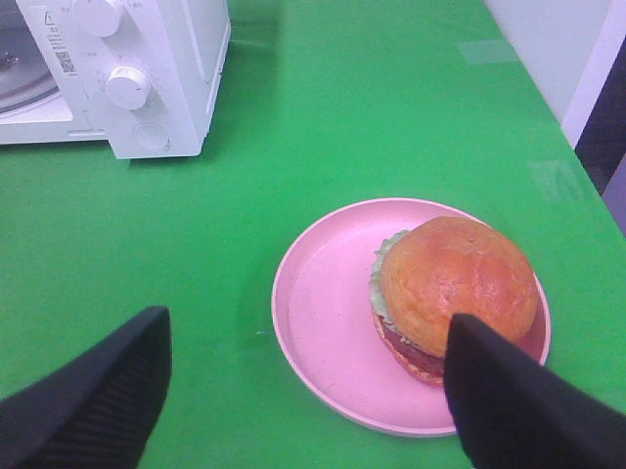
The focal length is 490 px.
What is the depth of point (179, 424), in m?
0.355
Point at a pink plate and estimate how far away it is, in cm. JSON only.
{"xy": [331, 344], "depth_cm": 38.5}
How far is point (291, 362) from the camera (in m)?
0.354
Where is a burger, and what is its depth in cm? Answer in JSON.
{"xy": [451, 266], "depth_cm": 31.4}
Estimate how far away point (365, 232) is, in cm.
44.9
